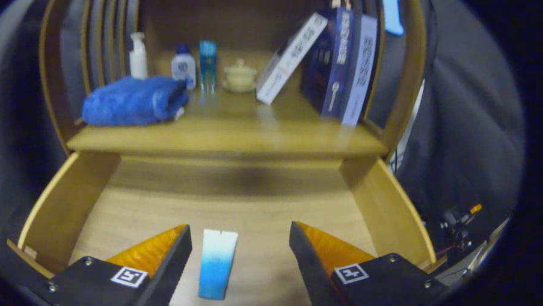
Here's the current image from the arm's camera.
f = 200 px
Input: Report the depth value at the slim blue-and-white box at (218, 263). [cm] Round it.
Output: approx. 21 cm
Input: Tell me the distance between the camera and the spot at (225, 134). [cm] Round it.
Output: approx. 28 cm
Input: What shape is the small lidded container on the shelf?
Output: It is round, with a knob on top of its lid.
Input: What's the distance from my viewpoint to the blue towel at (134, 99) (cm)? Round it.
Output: approx. 23 cm
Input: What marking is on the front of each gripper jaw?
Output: A black-and-white square marker
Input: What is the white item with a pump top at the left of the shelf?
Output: A pump bottle
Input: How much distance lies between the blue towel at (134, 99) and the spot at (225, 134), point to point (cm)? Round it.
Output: approx. 15 cm
